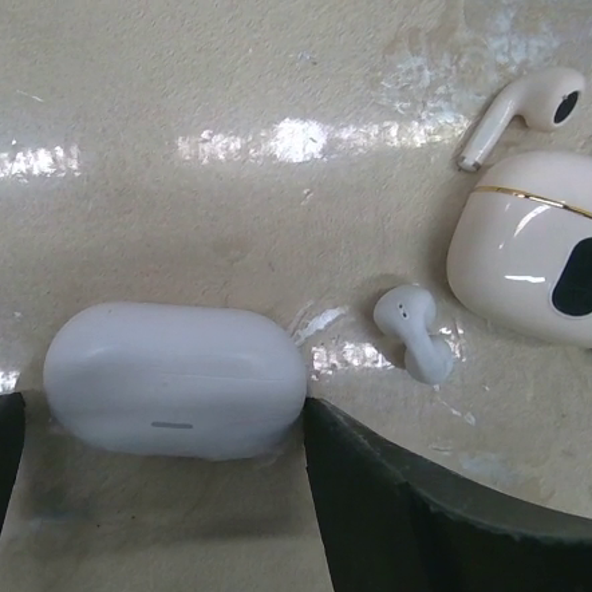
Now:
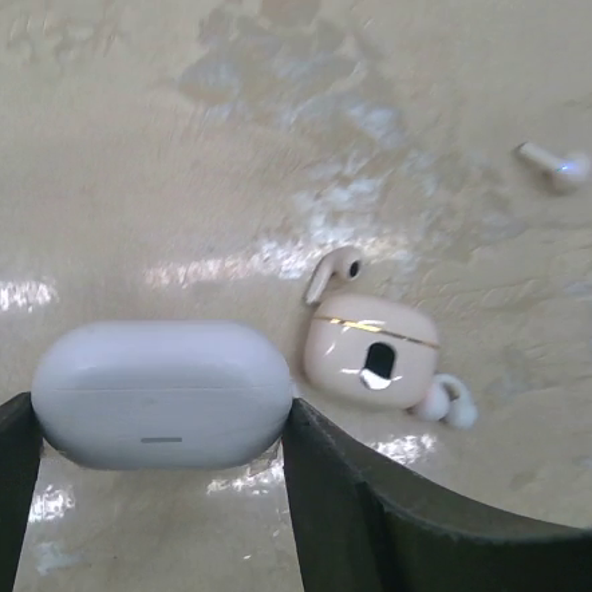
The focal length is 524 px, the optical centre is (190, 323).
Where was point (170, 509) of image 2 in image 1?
[216, 461]
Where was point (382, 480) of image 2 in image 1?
on the gripper
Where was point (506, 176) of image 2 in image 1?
out of view
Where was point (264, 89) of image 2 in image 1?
out of view
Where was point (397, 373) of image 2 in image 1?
out of view
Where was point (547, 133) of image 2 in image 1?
out of view
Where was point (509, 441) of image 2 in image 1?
out of view
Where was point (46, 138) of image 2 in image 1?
out of view
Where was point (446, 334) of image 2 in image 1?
out of view
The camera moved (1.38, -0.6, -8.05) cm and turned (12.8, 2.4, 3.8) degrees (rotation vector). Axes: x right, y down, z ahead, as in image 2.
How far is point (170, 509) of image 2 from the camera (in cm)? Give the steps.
Match in image 1: (216, 461)
Lens distortion: small
With the camera's turn undone = (216, 461) rotated by (-12.8, -2.4, -3.8) degrees = (209, 594)
Parallax in y = 594 − 509 = 85 px
Pixels from centre = 594 − 323 = 271 px
Depth = (focal length × move down − pixels from centre × move ahead) / parallax = (524 × (-0.6) − 271 × (-8.05)) / 85 = (-314.4 − (-2181.55)) / 85 = 1867.15 / 85 = 22.0 cm
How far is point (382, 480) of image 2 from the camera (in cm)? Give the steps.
Match in image 1: it moves with the camera, so can't triangulate
Depth by eye ≈ 8.6 cm
